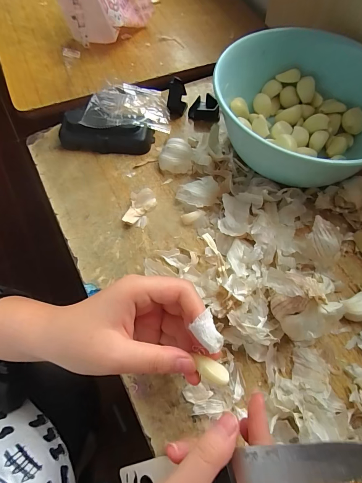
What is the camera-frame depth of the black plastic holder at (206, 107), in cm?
33.1
